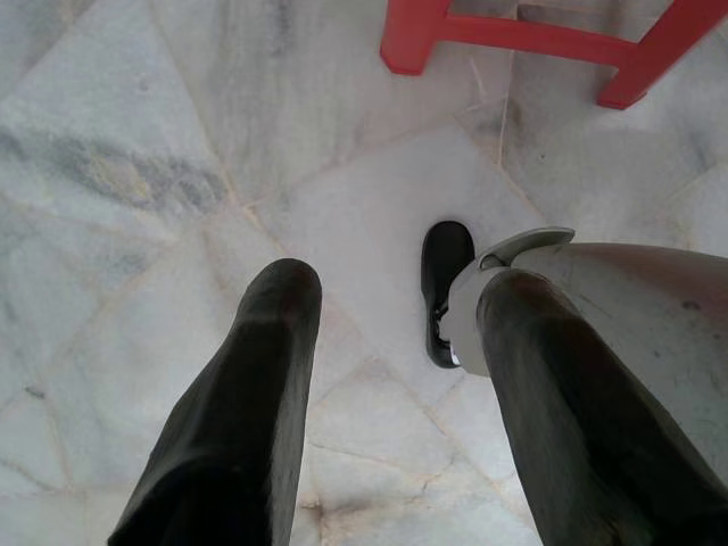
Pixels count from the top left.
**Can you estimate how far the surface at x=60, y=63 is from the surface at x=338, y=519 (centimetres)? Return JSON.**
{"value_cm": 76.4}

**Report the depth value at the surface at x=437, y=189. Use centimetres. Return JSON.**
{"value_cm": 62.5}

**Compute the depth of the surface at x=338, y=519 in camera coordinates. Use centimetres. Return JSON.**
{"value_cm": 67.8}

